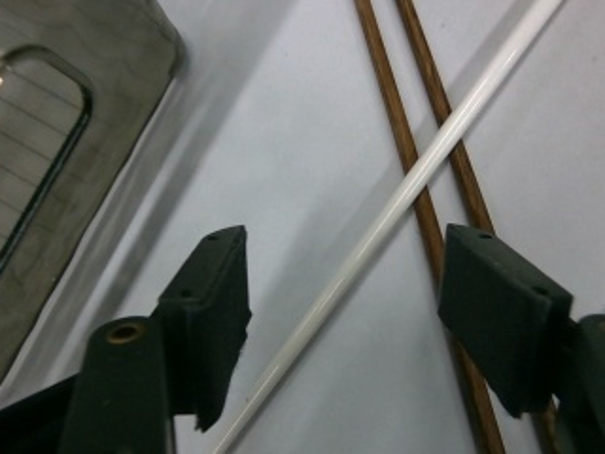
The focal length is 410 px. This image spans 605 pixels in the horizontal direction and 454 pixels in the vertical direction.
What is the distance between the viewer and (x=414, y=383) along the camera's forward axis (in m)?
0.134

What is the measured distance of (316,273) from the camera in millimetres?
138

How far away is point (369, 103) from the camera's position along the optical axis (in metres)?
0.139

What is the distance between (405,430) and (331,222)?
7.3 cm

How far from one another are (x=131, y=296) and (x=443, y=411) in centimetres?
11.2

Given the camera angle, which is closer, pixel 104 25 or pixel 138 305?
pixel 104 25

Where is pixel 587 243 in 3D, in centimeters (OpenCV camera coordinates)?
(9.4, 0.5, 13.2)

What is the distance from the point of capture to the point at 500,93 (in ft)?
0.446

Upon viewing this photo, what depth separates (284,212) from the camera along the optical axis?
14.0 cm

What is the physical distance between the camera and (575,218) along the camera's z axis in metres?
0.132

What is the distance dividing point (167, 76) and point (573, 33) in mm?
137

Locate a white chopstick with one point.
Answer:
(405, 203)

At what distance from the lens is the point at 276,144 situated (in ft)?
0.464

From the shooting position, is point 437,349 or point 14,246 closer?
point 14,246

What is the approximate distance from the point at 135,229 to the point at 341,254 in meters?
0.072

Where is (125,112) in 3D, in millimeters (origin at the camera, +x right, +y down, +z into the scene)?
(-54, -35, 126)

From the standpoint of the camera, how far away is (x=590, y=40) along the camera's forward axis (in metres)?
0.134
